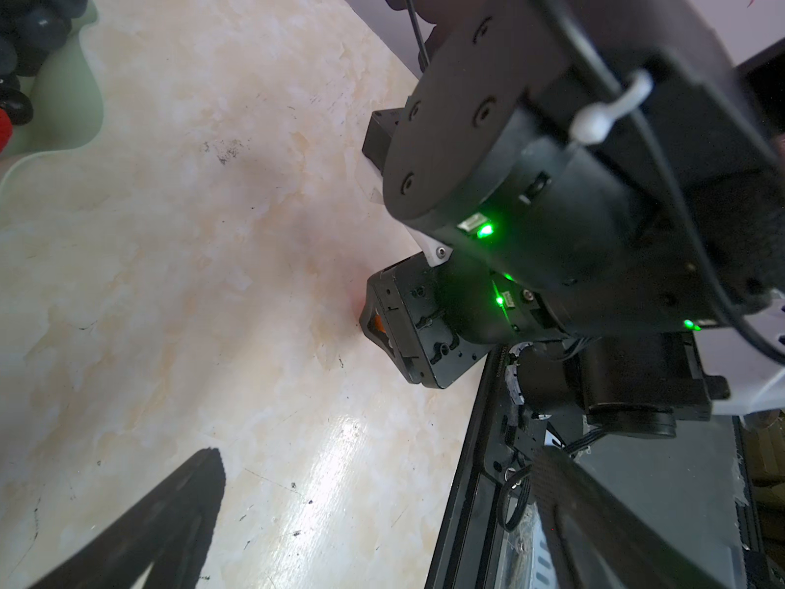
Give the vertical distance between the gripper's pointing direction and the fruit bowl @ x=64, y=93 in the hand-mounted camera view.
Up: 9.2 cm.

Give the along-axis distance from the fingertip plane to the fruit bowl @ x=64, y=93.
12.7 cm.

Give me the side offset to the fruit bowl @ x=64, y=93, measured from the fingertips.
Left: 15.4 cm.

